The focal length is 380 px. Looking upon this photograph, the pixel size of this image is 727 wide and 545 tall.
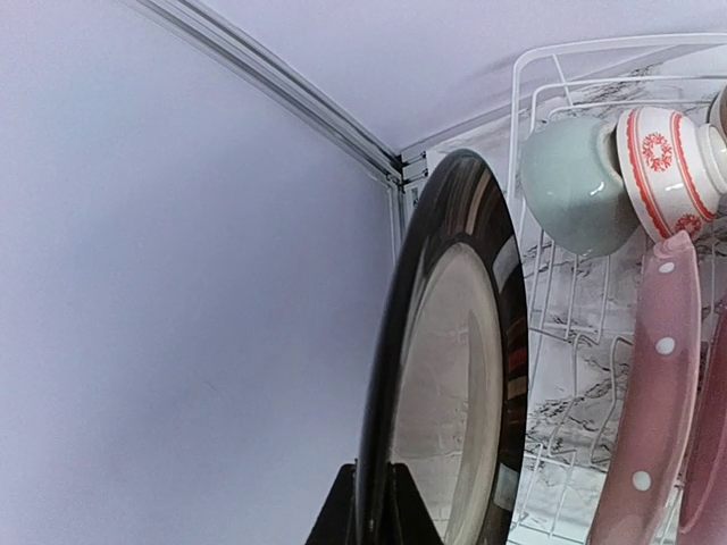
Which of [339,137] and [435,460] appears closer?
[435,460]

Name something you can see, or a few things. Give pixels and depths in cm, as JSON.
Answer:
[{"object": "pale green bowl", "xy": [573, 182], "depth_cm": 23.7}, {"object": "purple wall", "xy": [170, 284], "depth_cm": 25.5}]

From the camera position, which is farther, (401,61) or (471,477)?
(401,61)

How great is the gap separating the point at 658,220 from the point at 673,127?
0.065 metres

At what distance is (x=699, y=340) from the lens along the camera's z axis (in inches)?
3.75

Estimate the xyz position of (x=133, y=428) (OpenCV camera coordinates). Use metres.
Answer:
(-0.155, 0.097, 0.206)

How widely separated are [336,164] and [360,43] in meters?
0.150

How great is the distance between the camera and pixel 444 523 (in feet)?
0.494

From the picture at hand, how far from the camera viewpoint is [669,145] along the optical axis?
18.6 cm

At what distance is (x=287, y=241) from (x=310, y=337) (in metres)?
0.095

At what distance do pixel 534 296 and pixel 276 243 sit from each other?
0.244m

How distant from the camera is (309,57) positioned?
0.363 m

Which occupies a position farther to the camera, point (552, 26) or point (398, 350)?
point (552, 26)

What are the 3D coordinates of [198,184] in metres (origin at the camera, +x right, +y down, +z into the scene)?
(-0.143, -0.080, 0.291)

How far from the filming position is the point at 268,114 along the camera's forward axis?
37.2 cm

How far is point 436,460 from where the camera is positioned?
14.5cm

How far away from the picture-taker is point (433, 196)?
0.299 feet

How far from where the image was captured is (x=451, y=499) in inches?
6.14
